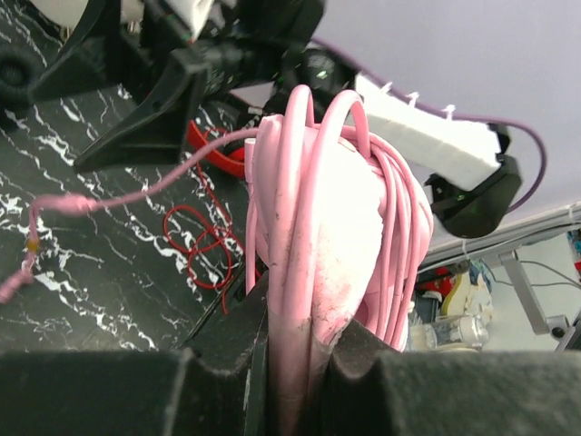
(1) Checking: how far is the surface at x=516, y=233 from my camera right now?
A: 778 mm B: 369 mm C: 1641 mm D: 175 mm
Solution: A
(2) Checking: how far is the surface at x=32, y=34 from my camera right now?
A: 269 mm B: 551 mm
Solution: B
(3) Checking: how far is the surface at x=133, y=264 from my camera right now?
A: 1087 mm B: 543 mm
Solution: B
(4) Checking: how far is the surface at x=556, y=99 from my camera right now?
A: 644 mm B: 301 mm C: 942 mm D: 440 mm
Solution: A
(5) Checking: how far is the surface at x=6, y=34 from my camera right now?
A: 206 mm B: 838 mm C: 329 mm D: 525 mm
Solution: D
